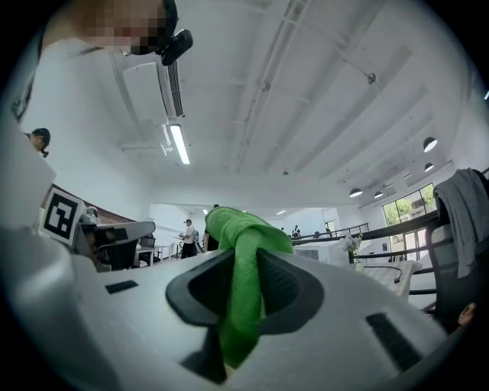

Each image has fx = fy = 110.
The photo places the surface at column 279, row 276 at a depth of seven centimetres.
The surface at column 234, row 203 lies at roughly three hundred ninety centimetres from the camera.
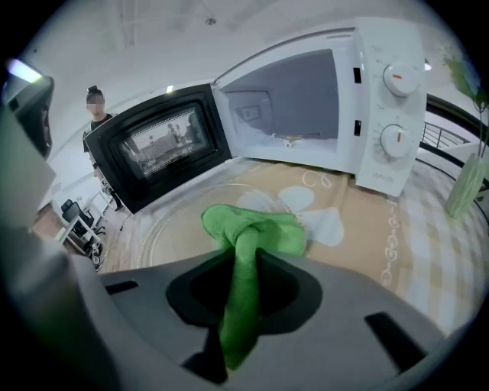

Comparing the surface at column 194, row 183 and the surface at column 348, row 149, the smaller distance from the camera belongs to the surface at column 348, row 149.
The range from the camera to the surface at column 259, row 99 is thirty-seven centimetres.
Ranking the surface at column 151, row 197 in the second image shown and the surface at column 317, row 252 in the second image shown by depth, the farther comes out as the surface at column 151, row 197 in the second image shown.
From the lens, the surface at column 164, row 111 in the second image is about twenty centimetres away.
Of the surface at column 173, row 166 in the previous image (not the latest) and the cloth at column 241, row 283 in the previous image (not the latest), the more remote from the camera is the surface at column 173, row 166 in the previous image (not the latest).
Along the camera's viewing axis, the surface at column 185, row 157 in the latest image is twenty-nine centimetres out.
